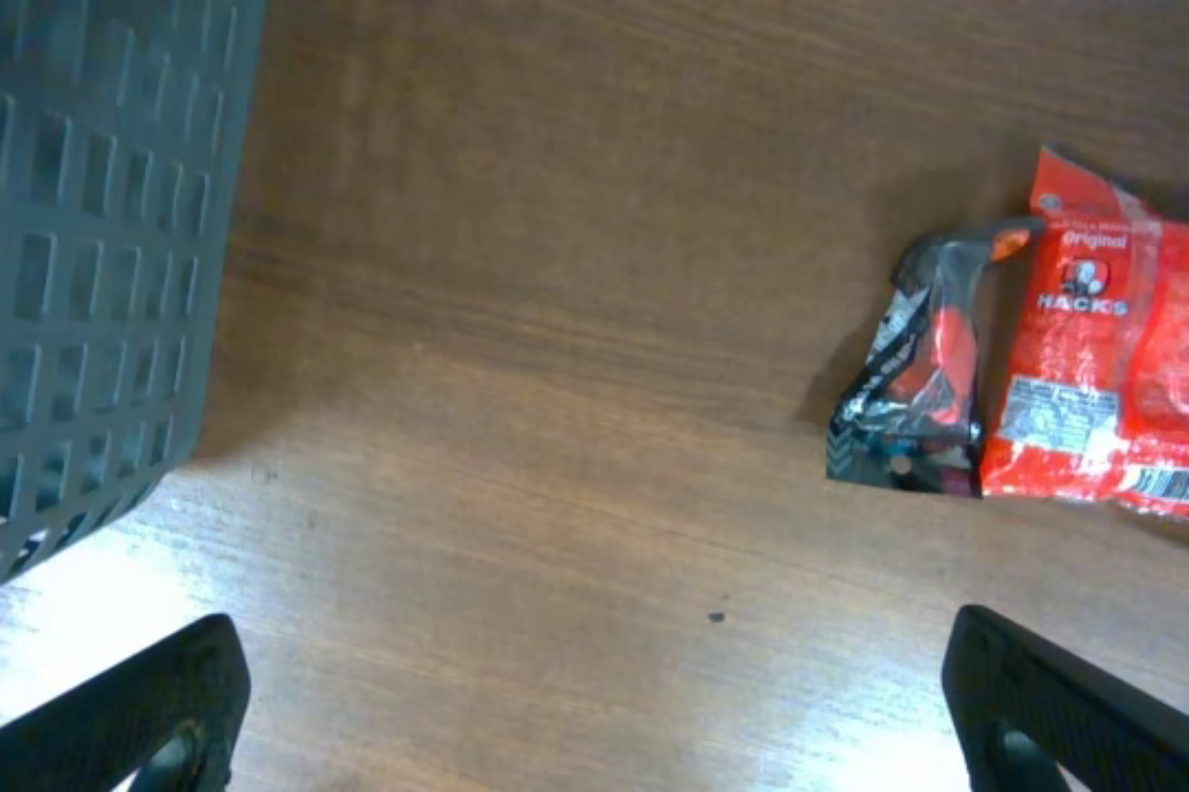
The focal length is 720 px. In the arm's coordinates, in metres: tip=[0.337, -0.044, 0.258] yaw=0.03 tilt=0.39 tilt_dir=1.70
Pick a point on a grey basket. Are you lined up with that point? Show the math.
Grey basket: at (73, 100)
Going straight down, the gripper lands at: (621, 431)
Offset right in the image ≈ -0.174 m
Offset up in the image ≈ 0.118 m
Image right, in the arm's axes = (cos(yaw), sin(yaw)) = (cos(0.03), sin(0.03)) = (1.000, 0.030)
Image up, in the arm's axes = (-sin(yaw), cos(yaw)) = (-0.030, 1.000)
Move = offset right × image right + offset up × image up = -0.174 × (1.000, 0.030) + 0.118 × (-0.030, 1.000) = (-0.178, 0.113) m
Goal = tip + move = (0.337, -0.044) + (-0.178, 0.113) = (0.159, 0.069) m
Length of the move = √((-0.178)² + 0.113²) = 0.211 m
Lined up (within 0.02 m)? 0.211 ≥ 0.02, so no
